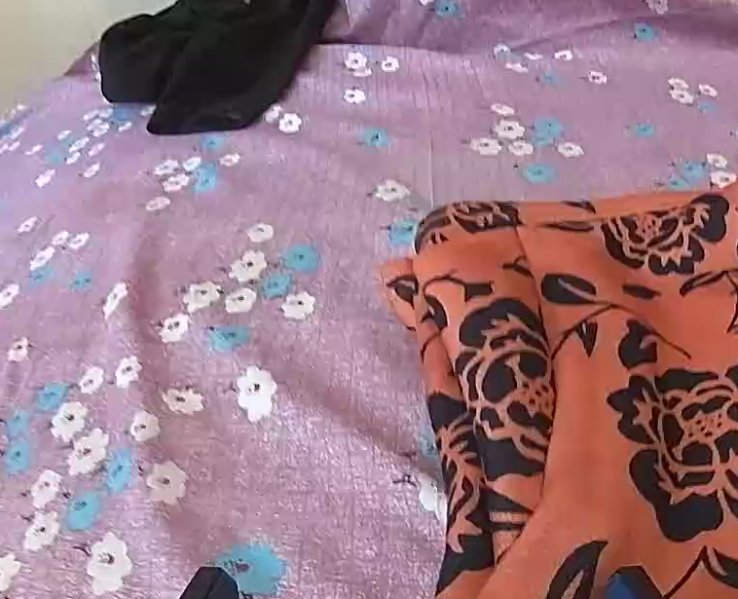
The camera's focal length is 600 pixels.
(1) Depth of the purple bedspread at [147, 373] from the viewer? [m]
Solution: Close to 0.287 m.
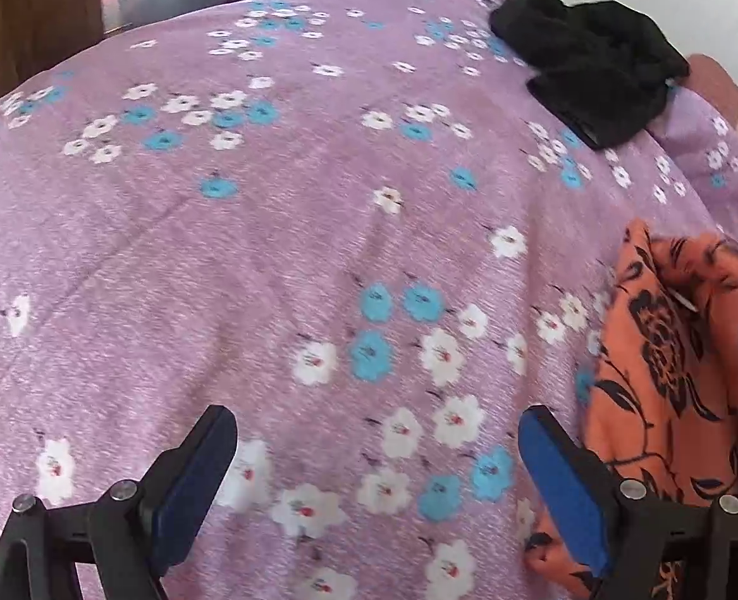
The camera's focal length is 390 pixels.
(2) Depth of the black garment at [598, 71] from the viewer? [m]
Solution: Close to 0.340 m.
